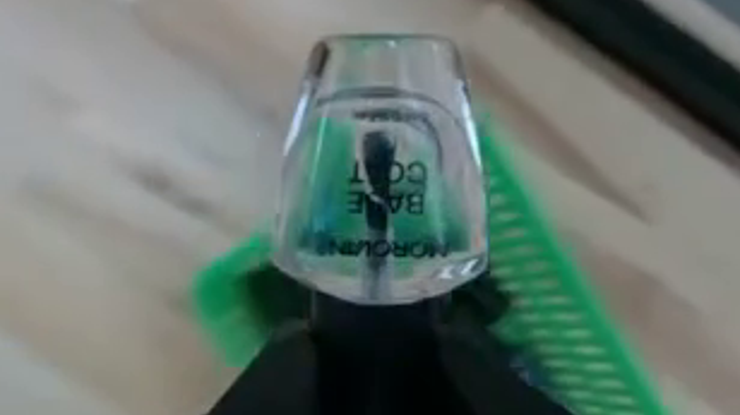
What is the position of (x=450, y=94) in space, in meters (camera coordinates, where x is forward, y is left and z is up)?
(0.091, -0.009, 0.013)

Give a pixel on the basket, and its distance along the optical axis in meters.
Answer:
[539,320], 0.299 meters

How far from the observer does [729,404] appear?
1.080ft

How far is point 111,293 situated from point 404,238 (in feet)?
0.755

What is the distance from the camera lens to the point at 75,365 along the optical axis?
28.7 centimetres

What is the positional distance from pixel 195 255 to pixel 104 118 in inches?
2.52

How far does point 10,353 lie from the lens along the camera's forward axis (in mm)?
283

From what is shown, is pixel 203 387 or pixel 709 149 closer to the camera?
pixel 203 387

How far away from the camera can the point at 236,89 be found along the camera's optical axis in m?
0.306

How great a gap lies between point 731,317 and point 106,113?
0.266 metres

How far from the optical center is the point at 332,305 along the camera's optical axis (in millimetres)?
93

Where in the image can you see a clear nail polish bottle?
(371, 200)

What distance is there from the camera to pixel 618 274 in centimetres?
32.6

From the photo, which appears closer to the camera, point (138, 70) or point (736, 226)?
point (138, 70)

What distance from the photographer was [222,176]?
302 millimetres

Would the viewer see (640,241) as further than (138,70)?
Yes

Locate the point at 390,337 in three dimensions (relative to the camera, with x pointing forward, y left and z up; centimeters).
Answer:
(9.2, -0.2, -1.5)

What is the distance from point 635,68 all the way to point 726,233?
7.8 centimetres

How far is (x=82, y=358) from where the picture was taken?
28.8 centimetres
